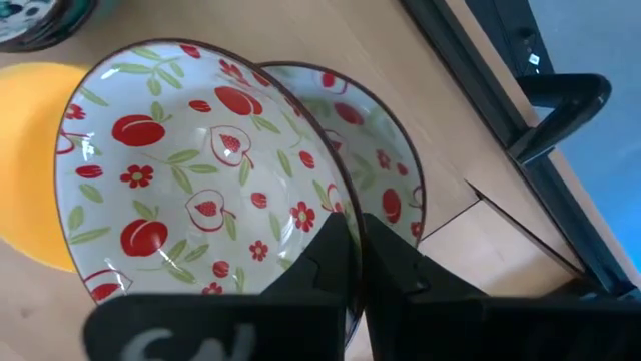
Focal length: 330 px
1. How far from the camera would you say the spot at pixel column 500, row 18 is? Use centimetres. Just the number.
53.0
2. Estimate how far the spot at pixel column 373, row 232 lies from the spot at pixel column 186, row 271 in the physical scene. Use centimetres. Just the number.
8.9
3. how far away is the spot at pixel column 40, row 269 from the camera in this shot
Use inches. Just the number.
11.0
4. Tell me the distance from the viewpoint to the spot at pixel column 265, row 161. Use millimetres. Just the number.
130
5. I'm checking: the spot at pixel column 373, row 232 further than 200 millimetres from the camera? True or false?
false
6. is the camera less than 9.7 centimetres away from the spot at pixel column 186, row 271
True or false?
false
